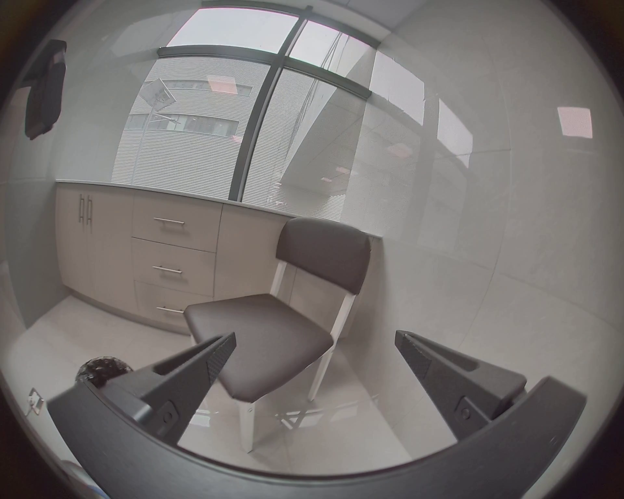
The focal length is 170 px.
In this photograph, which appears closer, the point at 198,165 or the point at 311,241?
the point at 311,241

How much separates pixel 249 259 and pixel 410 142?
3.284 feet

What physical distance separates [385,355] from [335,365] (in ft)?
1.145

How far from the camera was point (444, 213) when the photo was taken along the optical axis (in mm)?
535

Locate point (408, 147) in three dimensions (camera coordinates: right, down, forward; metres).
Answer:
(0.504, -0.541, 0.726)

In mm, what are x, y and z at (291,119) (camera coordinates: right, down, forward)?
(-155, -962, 1040)

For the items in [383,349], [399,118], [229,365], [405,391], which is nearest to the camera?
[229,365]

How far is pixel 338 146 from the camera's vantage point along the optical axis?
4.012ft

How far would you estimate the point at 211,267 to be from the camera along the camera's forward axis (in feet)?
2.270

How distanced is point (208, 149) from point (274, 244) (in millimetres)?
865

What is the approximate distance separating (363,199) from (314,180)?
1.315 feet

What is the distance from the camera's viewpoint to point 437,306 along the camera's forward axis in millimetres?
506

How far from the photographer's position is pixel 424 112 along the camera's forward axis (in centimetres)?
60.5

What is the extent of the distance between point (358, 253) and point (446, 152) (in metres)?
0.587

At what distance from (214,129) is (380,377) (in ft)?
5.868

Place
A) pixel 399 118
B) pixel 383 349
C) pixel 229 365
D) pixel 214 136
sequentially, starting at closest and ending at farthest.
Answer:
pixel 229 365, pixel 383 349, pixel 399 118, pixel 214 136

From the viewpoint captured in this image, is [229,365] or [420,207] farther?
[420,207]

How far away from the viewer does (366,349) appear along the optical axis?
0.820 meters

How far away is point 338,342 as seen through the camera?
1.073m

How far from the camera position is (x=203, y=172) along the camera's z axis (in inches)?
37.67

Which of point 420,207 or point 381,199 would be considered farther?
point 381,199

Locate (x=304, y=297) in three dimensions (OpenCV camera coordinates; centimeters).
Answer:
(-4.2, 24.7, 85.6)

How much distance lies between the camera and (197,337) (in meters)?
0.355
